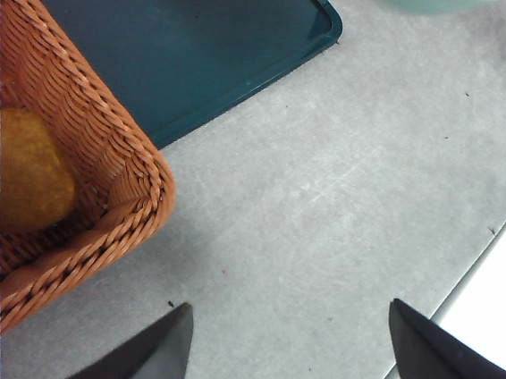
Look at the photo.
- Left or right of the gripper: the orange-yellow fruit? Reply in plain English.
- Relative to the end effector, the orange-yellow fruit falls on the left.
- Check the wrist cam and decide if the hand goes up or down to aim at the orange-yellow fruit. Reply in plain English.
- In my own camera frame, to point at the orange-yellow fruit I have to go up.
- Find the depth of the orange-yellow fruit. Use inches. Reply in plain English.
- The z-distance from the camera to the orange-yellow fruit is 8.7 inches.
